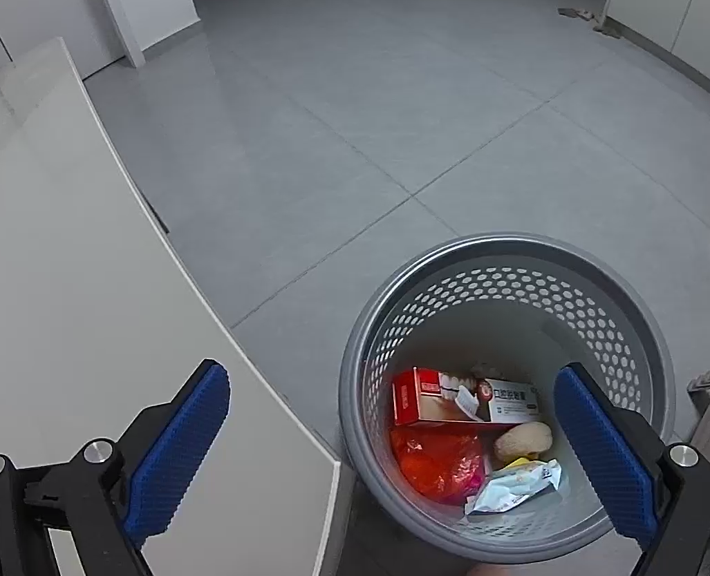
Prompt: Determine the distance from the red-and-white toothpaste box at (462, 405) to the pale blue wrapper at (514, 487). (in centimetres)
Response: 10.8

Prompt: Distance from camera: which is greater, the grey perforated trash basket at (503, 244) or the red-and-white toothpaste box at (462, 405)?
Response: red-and-white toothpaste box

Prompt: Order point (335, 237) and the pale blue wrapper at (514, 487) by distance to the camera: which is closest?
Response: pale blue wrapper at (514, 487)

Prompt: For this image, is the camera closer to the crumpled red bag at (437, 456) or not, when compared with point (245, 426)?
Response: no

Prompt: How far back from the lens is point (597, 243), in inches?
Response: 44.0

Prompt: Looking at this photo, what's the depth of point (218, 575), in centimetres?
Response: 22.1

